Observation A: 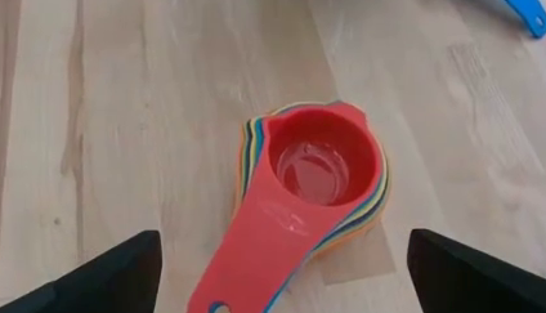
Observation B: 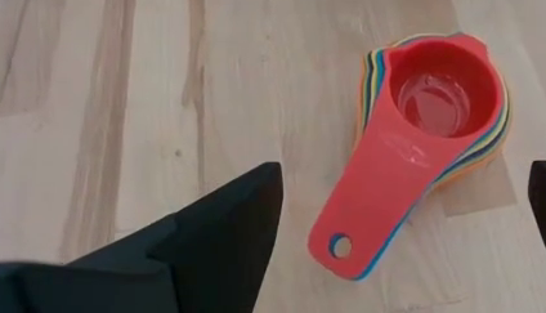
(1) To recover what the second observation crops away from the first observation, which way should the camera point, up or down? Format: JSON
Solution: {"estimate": "up"}
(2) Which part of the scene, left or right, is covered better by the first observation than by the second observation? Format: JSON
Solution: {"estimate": "right"}
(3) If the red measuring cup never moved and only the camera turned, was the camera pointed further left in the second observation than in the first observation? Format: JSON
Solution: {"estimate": "yes"}
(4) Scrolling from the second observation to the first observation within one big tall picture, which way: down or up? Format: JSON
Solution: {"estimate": "up"}
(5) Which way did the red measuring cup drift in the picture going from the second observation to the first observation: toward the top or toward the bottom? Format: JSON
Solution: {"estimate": "toward the bottom"}
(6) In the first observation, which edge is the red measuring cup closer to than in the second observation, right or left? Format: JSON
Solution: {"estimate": "left"}
